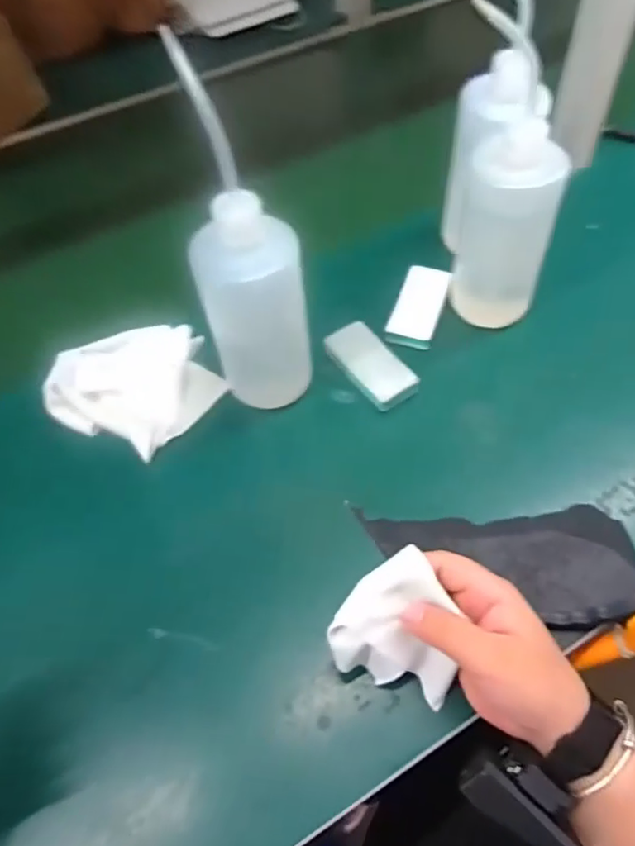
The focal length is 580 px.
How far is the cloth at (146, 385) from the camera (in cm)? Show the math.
Edge pixels: (42, 391), (228, 391)
Real size ≈ 16.5 cm
Size in pixels = 228 − 42 = 186 px
Depth = focal length × real size ÷ size in pixels = 580 × 16.5 ÷ 186 = 51.5 cm
